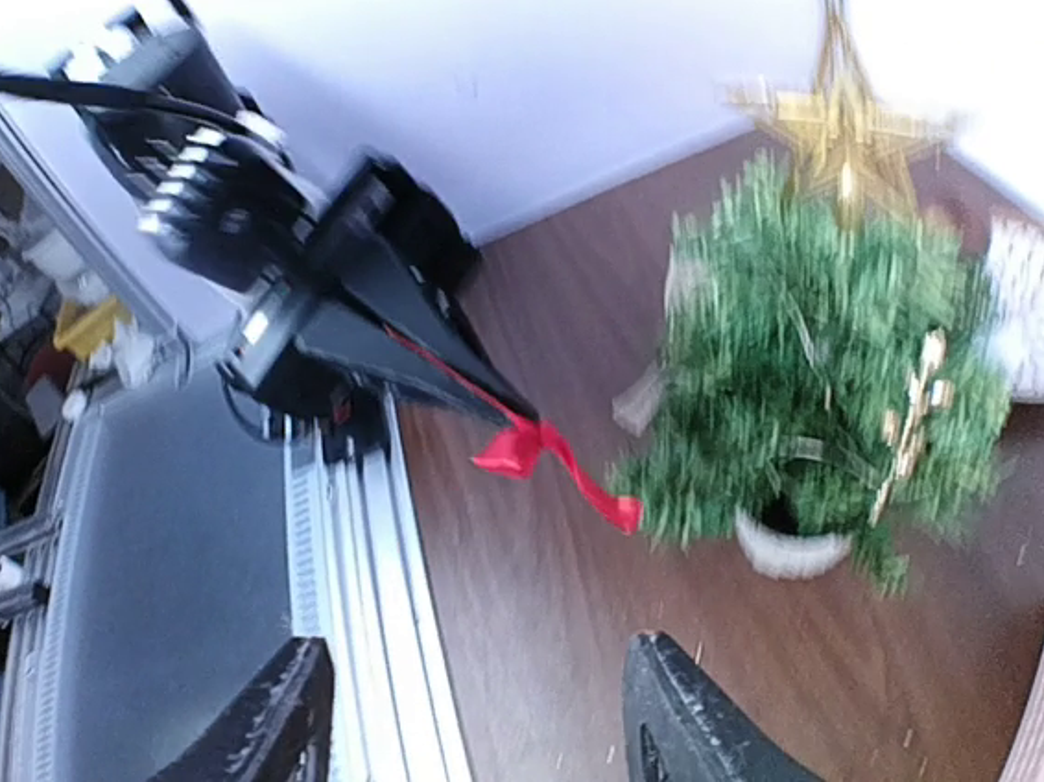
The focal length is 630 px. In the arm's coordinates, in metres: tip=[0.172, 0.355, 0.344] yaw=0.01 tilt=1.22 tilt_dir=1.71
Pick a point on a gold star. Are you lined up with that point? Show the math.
Gold star: at (851, 144)
Where the gripper would land if lowered vertically: (665, 770)
Offset right in the image ~ 0.125 m
Offset up in the image ~ 0.141 m
Image right, in the arm's axes = (cos(yaw), sin(yaw)) = (cos(0.01), sin(0.01)) = (1.000, 0.010)
Image up, in the arm's axes = (-sin(yaw), cos(yaw)) = (-0.010, 1.000)
Move = offset right * image right + offset up * image up = 0.125 * (1.000, 0.010) + 0.141 * (-0.010, 1.000) = (0.124, 0.142) m
Goal = tip + move = (0.172, 0.355) + (0.124, 0.142) = (0.296, 0.497) m
Length of the move = sqrt(0.124**2 + 0.142**2) = 0.189 m
Lined up (within 0.02 m)? 0.189 >= 0.02, so no
